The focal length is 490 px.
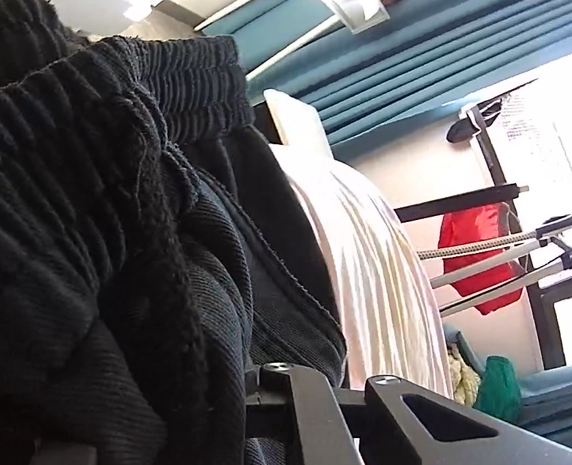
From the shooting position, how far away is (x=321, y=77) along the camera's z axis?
2.000 meters

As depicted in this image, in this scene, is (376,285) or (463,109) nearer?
(376,285)

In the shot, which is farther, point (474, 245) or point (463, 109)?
point (463, 109)

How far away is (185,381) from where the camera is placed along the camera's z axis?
0.089 metres

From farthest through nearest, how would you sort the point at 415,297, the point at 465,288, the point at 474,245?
the point at 465,288 > the point at 474,245 > the point at 415,297

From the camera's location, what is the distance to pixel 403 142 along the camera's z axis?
1984 millimetres

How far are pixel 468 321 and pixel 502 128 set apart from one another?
83.9cm

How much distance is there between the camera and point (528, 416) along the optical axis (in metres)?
1.729

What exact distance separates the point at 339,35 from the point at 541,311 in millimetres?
1432

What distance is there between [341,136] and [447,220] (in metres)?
0.622

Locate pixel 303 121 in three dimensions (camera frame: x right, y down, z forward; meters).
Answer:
(0.056, -0.330, 1.444)

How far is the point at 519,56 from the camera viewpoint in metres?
1.682

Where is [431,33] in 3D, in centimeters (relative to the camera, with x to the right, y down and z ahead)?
(62.1, -79.5, 182.9)

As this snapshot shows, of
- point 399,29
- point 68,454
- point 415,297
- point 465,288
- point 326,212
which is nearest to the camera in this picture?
point 68,454

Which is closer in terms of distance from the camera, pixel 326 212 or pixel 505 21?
pixel 326 212

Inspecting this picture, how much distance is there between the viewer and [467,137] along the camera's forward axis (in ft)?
6.124

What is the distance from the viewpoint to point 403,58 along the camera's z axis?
1.871m

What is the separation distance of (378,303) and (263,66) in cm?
162.1

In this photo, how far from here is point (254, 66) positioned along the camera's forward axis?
2068 mm

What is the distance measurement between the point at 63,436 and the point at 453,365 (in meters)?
1.759

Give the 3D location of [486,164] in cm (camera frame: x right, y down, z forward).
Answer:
(82.7, -27.0, 187.3)

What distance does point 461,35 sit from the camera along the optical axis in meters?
1.768
